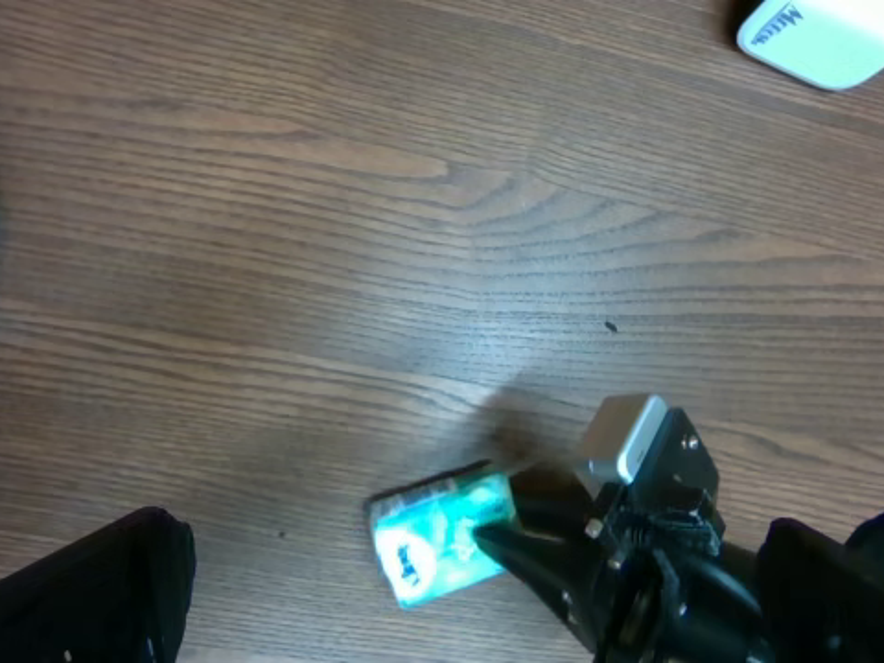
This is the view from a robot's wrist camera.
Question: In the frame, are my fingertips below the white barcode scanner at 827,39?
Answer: Yes.

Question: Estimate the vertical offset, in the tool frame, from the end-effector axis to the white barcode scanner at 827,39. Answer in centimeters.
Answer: 7.4 cm up.

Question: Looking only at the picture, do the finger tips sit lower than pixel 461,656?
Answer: No.

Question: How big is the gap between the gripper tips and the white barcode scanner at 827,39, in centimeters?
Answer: 38.3 cm.

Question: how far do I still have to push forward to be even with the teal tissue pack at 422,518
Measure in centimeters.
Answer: 16.3 cm.

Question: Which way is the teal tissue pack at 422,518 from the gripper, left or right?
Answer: Left.

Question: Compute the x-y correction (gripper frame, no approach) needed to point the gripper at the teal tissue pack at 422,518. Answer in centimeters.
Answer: 2.3 cm left and 14.8 cm down.

